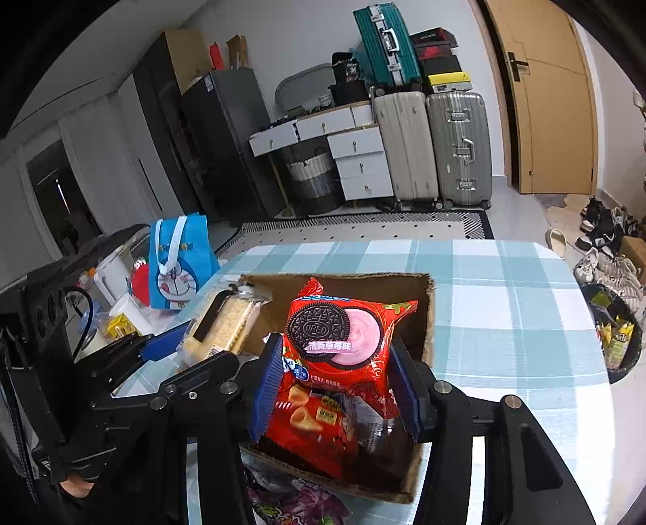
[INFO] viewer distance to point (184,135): 203.2 cm
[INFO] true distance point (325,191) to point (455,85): 144.2 cm
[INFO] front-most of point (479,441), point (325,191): point (479,441)
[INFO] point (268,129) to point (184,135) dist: 115.3 cm
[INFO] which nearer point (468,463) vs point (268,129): point (468,463)
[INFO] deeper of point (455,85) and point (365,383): point (455,85)
